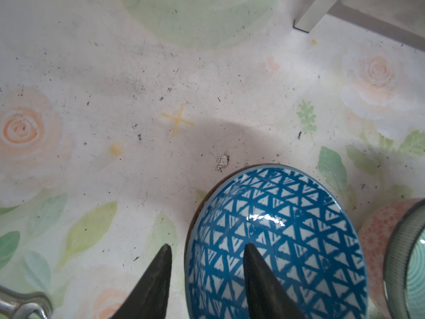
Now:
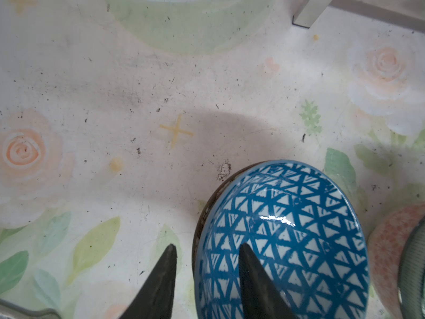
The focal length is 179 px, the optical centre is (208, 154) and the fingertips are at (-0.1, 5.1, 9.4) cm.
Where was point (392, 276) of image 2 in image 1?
[378, 266]
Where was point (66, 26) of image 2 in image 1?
[74, 9]
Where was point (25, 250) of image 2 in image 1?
[16, 231]
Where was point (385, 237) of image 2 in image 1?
[372, 230]
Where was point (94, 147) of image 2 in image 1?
[95, 130]
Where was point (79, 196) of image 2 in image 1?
[77, 178]
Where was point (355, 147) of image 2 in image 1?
[347, 147]
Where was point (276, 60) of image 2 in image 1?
[277, 60]
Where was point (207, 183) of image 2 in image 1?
[206, 173]
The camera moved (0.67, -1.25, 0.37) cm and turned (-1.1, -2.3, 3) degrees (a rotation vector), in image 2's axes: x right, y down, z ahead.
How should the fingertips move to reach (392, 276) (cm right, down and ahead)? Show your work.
Match in image 1: (378, 266)
Lens distortion: small
Corrected for the turn = (378, 266) rotated by (1.1, 2.3, -3) degrees = (396, 256)
Parallax in y = 256 − 276 = -20 px
Pixels from centre = 256 − 154 = 102 px
Depth = (focal length × move down − pixels from centre × move ahead) / parallax = (179 × (-1.25) − 102 × 0.37) / (-20) = (-223.75 − 37.74) / (-20) = -261.49 / (-20) = 13.1 cm
Right of the camera ≈ 13.5 cm
Down from the camera ≈ 8.4 cm
Offset = (right, down, depth) − fingertips = (13.5, 8.4, 13.1) − (-0.1, 5.1, 9.4) = (13.6, 3.3, 3.7) cm
Between the fingers? no
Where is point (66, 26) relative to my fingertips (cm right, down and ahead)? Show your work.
Match in image 1: (74, 9)
Lens distortion: small, but non-square pixels can throw off triangulation
Depth ≈ 17.3 cm
Right of the camera ≈ -13.7 cm
Down from the camera ≈ -11.5 cm
Offset = (right, down, depth) − fingertips = (-13.7, -11.5, 17.3) − (-0.1, 5.1, 9.4) = (-13.6, -16.6, 7.9) cm
Between the fingers? no
